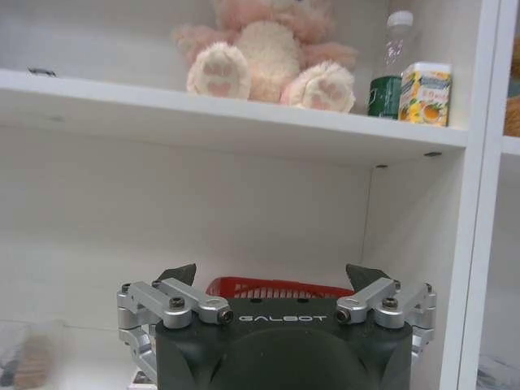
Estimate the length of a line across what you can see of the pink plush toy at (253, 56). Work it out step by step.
True size ≈ 23.2 cm
Endpoints: (184, 56), (355, 56)
Size in the image = 355 - 184 = 171 px
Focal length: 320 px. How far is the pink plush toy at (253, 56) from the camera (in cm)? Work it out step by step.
Distance from the camera = focal length · true size / size in the image = 320 · 23.2 / 171 = 43.4 cm
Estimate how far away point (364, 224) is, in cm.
55.8
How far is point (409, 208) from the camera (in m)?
0.42
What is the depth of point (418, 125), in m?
0.32
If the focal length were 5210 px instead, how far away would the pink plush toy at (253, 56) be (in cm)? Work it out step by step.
Distance from the camera = focal length · true size / size in the image = 5210 · 23.2 / 171 = 706.9 cm
